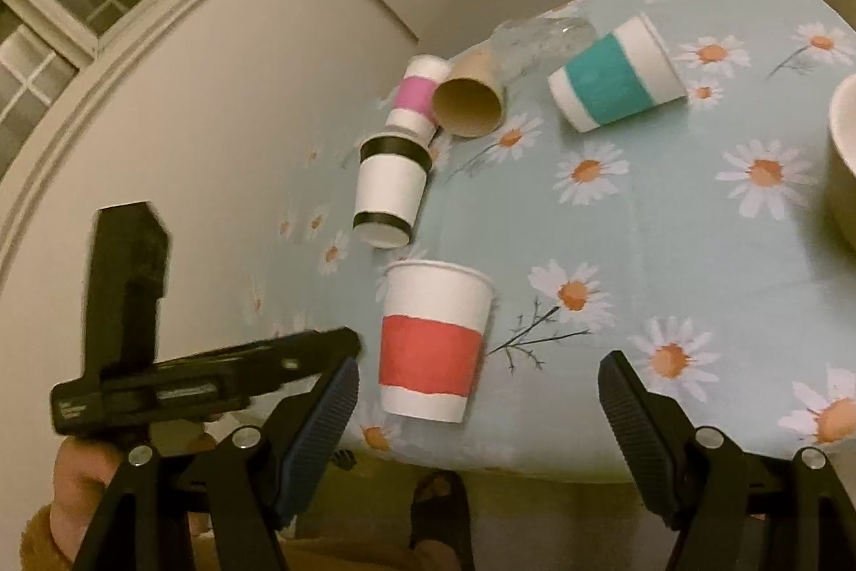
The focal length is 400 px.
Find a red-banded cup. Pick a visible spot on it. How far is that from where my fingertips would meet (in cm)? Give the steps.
Where the fingertips would meet: at (479, 368), depth ≈ 12.9 cm
Red-banded cup: at (438, 306), depth ≈ 22.9 cm
Ahead = object depth - fingertip depth = 22.9 - 12.9 = 10.0 cm
Right of the fingertips ≈ -2.2 cm
Down from the fingertips ≈ -0.9 cm
Total distance = √(ahead² + right² + down²) = √(10.0² + (-2.2)² + (-0.9)²) = 10.3 cm
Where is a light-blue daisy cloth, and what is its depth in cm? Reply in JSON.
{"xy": [673, 235], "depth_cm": 22.1}
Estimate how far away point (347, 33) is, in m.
1.228
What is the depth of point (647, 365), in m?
0.196
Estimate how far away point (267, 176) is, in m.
0.913
